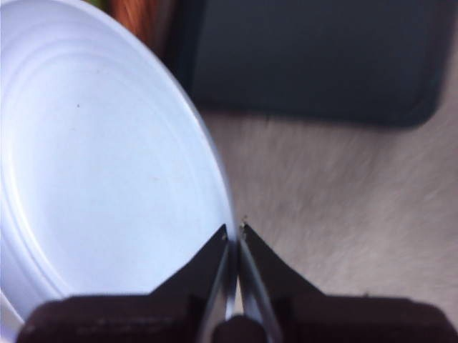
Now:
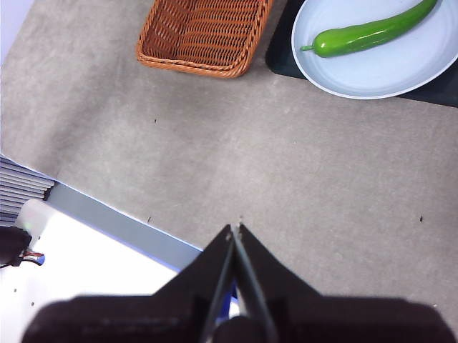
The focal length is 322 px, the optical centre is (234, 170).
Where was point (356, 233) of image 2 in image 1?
hidden
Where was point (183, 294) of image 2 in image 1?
on the gripper
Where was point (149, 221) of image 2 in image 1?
hidden
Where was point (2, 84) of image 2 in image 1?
out of view
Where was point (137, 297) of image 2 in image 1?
on the gripper
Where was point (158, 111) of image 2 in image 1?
hidden
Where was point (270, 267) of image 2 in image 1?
on the gripper
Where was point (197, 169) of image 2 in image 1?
hidden
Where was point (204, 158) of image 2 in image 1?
hidden
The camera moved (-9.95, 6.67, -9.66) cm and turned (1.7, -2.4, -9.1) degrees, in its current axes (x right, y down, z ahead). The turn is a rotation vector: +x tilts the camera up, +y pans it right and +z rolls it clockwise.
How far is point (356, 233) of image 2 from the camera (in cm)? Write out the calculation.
Match in image 1: hidden, so can't triangulate
Estimated depth ≈ 36.1 cm
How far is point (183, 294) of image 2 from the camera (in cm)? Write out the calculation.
Match in image 1: it moves with the camera, so can't triangulate
Estimated depth ≈ 7.8 cm
